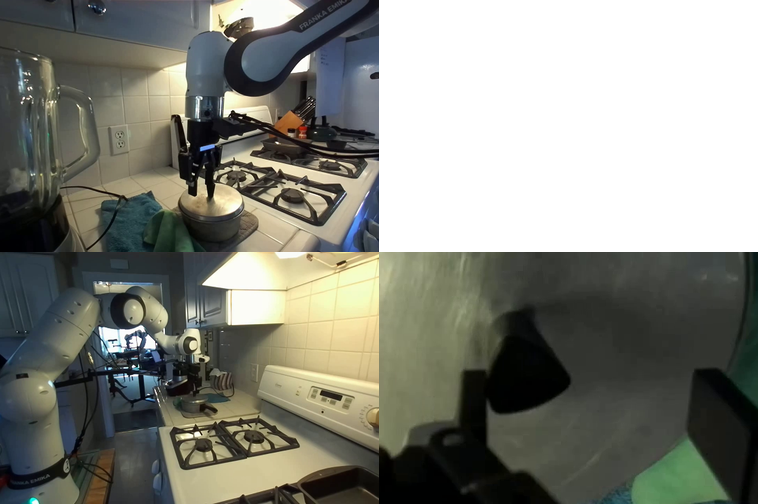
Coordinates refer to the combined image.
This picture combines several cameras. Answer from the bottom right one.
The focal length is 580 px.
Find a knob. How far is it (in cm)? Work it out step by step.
Pixel: (526, 375)
Edges: (486, 383), (549, 345)
Size in pixels = sqrt((549 - 486)^2 + (383 - 345)^2) = 74 px
Actual size: about 2.0 cm
Depth = focal length * actual size / size in pixels = 580 * 2.0 / 74 = 15.7 cm
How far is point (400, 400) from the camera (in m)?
0.192
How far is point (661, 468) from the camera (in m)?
0.251
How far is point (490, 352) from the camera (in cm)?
18.1
